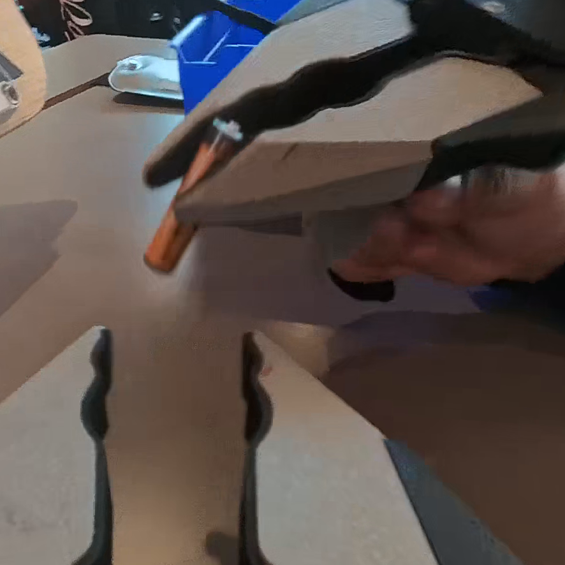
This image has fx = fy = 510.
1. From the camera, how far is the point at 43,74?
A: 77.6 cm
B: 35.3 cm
B
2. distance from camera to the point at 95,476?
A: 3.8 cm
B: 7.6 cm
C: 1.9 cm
B
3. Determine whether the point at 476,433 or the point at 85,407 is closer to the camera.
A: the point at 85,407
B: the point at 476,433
A
